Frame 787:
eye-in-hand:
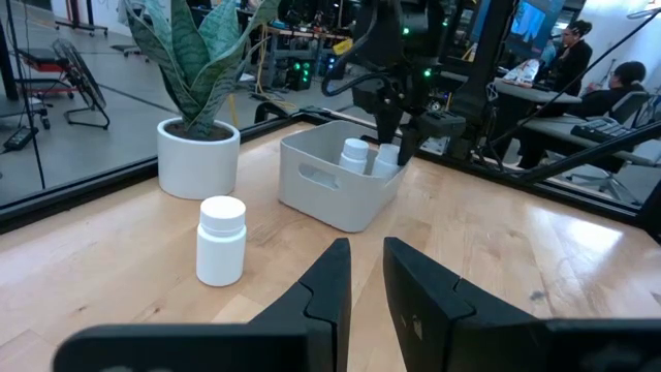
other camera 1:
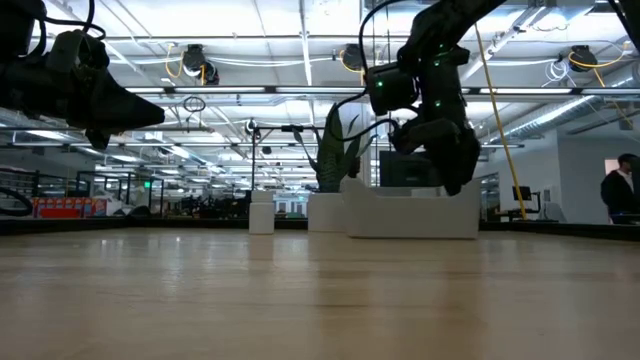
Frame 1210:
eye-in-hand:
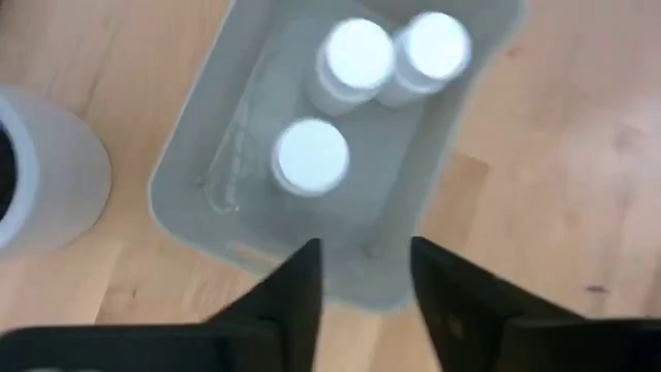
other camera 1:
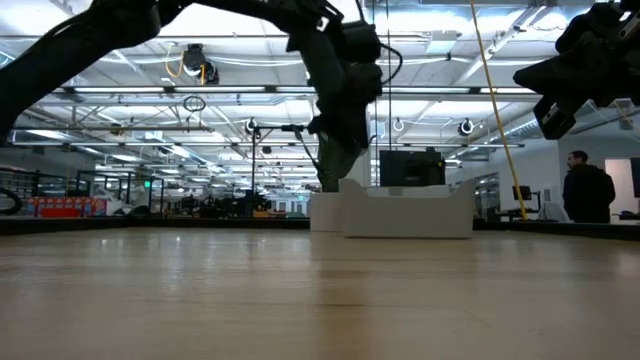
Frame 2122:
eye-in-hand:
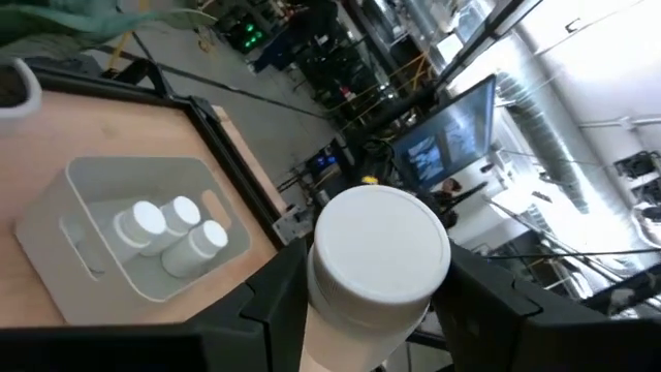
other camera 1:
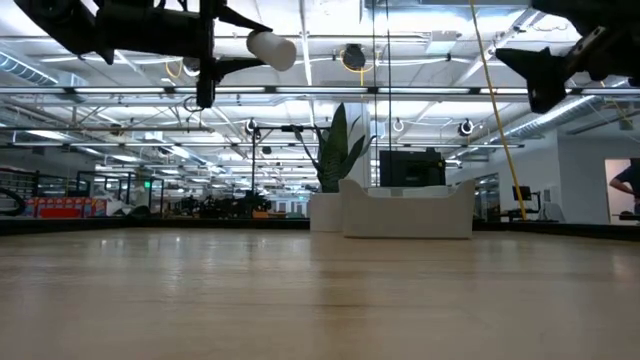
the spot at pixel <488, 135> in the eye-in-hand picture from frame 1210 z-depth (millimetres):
268
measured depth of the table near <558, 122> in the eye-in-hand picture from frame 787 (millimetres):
1112
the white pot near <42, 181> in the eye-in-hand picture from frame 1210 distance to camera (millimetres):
144
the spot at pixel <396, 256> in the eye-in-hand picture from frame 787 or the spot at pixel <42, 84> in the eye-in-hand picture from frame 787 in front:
spot at pixel <396, 256> in the eye-in-hand picture from frame 787
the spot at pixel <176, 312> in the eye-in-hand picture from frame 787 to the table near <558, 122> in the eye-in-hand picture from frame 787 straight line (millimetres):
1267
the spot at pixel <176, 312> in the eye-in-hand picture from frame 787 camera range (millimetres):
253
